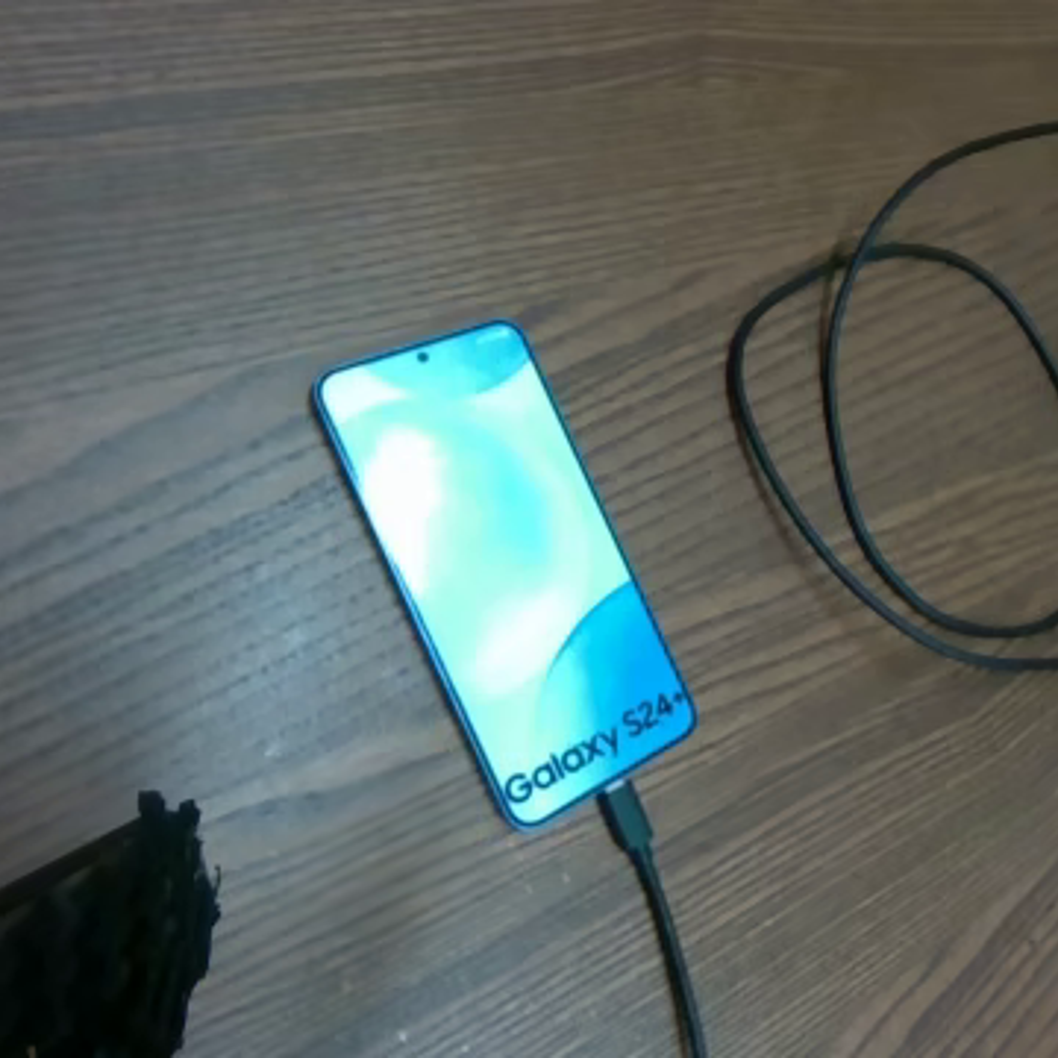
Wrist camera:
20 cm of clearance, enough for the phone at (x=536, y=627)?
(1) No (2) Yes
(2)
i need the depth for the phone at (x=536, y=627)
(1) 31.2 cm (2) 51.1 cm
(1)
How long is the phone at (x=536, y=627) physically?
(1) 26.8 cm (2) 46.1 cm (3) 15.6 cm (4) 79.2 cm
(3)
